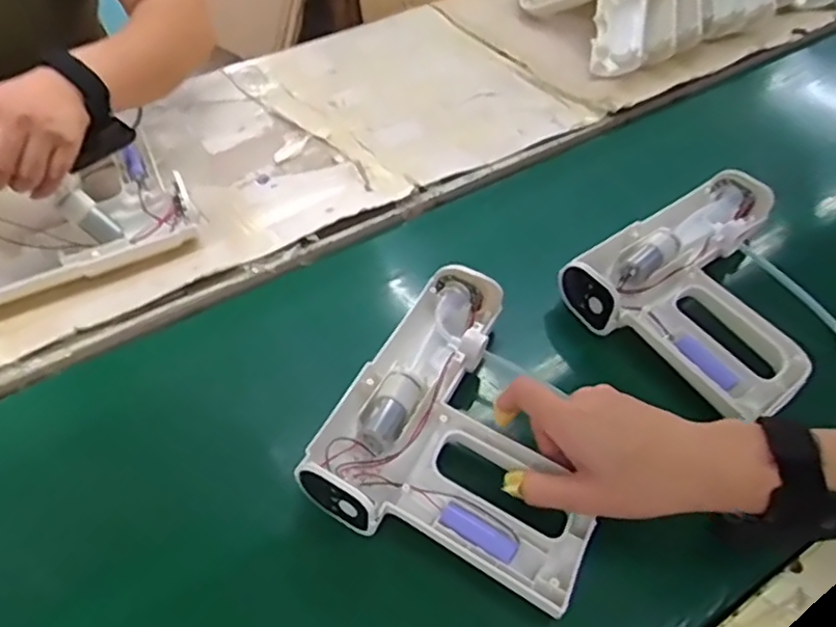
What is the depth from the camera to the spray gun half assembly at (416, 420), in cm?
47.3
